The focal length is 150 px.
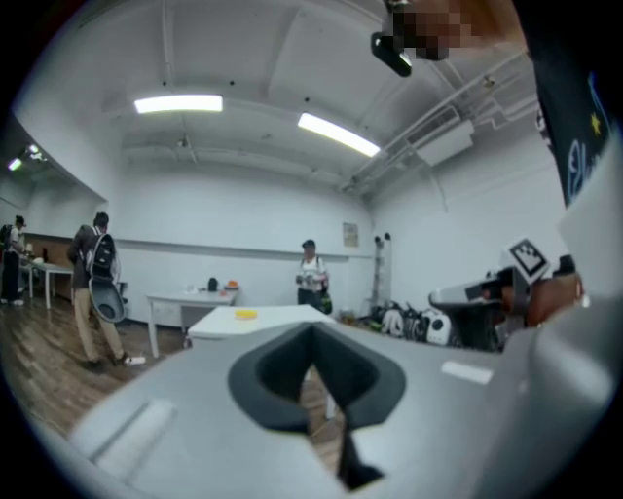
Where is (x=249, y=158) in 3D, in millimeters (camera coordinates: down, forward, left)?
(-1652, 2291, 1141)

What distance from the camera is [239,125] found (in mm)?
1772

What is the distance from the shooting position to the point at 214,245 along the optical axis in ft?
7.049

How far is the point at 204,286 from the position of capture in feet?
6.757

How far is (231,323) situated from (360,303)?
3.031 metres

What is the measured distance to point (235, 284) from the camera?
2.175 m

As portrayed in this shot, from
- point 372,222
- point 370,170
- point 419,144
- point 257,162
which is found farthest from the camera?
point 372,222

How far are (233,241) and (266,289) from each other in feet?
3.311

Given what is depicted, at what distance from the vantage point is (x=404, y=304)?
261.8 centimetres

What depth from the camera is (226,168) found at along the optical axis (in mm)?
2342

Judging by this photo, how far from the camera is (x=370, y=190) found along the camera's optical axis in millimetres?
3427

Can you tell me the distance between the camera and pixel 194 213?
2048 mm

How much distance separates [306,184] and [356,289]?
2582mm

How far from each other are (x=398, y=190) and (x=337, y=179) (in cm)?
140.0

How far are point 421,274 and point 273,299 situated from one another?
2.784 m

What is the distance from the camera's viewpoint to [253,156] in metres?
2.209

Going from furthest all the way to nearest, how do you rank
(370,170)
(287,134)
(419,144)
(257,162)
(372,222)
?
(372,222)
(370,170)
(257,162)
(287,134)
(419,144)

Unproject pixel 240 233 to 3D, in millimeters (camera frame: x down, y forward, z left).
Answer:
(-275, 2345, 1221)

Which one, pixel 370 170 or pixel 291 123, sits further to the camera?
pixel 370 170

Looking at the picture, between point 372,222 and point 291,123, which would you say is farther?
point 372,222

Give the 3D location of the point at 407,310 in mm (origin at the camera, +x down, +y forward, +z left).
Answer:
(1105, 2285, -1715)

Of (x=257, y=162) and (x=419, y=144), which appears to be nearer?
(x=419, y=144)

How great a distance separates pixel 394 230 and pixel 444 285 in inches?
59.46
